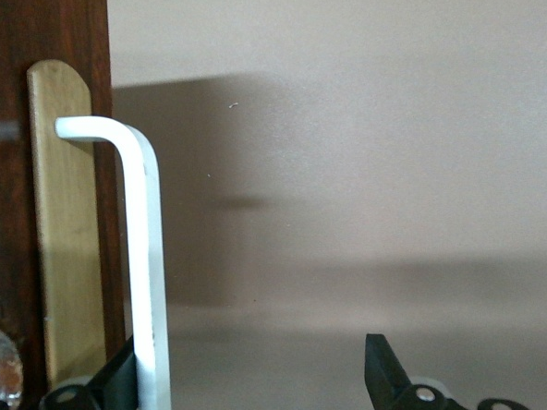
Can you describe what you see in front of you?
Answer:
A white, bent handle is mounted on a light wooden plate, which is fixed to a dark brown wooden panel on the left. The rest of the view is a plain greyish background with soft shadows across it. Two black gripper fingertips show along the bottom edge.
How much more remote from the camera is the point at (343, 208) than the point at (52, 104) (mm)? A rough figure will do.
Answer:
124
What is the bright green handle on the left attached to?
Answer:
The handle is white, not green, and it's attached to a light wooden plate.
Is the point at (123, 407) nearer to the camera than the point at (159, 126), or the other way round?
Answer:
point at (123, 407)
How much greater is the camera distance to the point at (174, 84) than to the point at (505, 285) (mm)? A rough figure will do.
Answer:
39
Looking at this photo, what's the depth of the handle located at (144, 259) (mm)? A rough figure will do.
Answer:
123
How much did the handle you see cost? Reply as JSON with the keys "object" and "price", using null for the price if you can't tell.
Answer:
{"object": "handle", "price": null}
